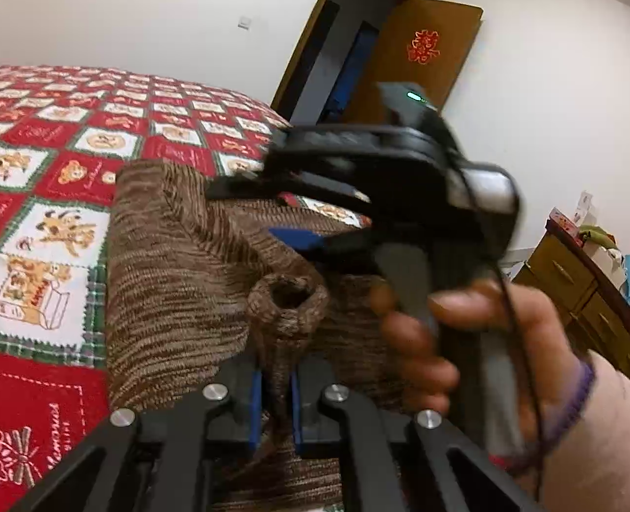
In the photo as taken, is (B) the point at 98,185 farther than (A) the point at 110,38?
No

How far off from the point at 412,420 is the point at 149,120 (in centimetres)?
53.5

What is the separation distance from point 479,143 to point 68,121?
2.203 meters

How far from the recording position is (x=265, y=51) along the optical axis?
173.9 cm

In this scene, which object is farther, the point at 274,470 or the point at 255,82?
the point at 255,82

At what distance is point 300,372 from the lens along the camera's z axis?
9.2cm

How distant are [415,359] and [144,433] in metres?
0.122

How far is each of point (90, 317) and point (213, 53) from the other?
205.2cm

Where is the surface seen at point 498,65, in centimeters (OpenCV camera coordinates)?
(142.4, -138.5, 158.5)

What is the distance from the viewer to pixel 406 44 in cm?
210.5

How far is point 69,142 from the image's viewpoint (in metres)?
0.244

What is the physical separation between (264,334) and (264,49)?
2.219 meters

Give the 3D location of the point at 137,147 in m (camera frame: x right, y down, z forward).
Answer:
(-0.222, -0.140, 0.315)

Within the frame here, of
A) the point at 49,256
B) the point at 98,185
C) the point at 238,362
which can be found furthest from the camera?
the point at 98,185

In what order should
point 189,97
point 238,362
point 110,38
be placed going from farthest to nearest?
point 110,38 → point 189,97 → point 238,362

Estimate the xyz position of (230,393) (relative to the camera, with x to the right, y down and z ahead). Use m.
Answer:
(-0.024, 0.041, 0.080)

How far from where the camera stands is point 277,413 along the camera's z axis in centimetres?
9.7

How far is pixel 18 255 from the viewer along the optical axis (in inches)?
4.62

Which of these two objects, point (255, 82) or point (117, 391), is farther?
point (255, 82)

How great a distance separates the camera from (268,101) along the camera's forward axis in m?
2.019

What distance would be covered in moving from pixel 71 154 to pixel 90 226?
0.456 ft

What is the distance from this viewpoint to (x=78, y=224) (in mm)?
170

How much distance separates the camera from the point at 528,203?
1491mm
